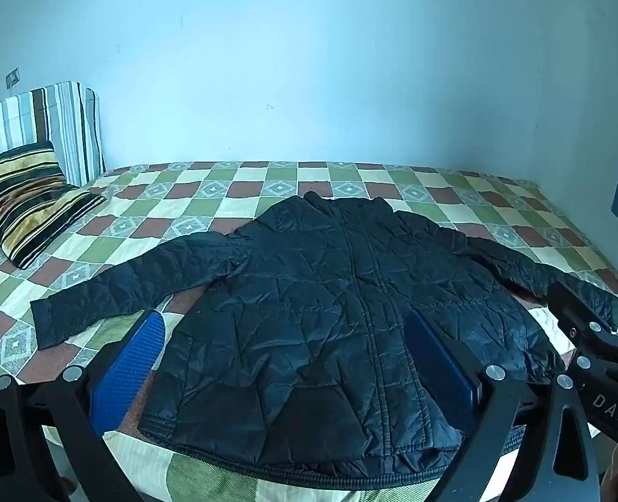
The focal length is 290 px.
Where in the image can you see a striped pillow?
(27,200)

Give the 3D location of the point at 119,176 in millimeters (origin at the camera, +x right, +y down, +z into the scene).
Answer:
(-743, -284, 930)

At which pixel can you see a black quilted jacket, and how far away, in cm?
(323,303), 41.2 cm

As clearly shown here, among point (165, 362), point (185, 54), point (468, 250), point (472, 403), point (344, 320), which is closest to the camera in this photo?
point (472, 403)

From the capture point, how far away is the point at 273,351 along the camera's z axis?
1.090ft

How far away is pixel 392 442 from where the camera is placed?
9.26 inches

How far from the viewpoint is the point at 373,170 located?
97.3 cm

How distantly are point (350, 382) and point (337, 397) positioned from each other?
0.080 feet

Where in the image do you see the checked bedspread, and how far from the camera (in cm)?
[238, 191], 81.0 cm

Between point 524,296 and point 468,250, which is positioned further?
point 468,250

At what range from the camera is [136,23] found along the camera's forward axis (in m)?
0.703

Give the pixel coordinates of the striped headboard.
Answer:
[3,129]

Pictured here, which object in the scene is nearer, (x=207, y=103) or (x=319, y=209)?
(x=319, y=209)

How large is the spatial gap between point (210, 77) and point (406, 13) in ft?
2.453

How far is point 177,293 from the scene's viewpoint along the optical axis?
17.79 inches

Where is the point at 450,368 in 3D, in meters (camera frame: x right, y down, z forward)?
(0.046, 0.038, 0.080)

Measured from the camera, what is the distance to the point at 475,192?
0.895 metres

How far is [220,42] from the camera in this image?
0.789 m

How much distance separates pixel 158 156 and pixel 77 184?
379 millimetres

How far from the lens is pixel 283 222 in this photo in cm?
60.6

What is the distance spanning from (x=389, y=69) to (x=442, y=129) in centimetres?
29.5
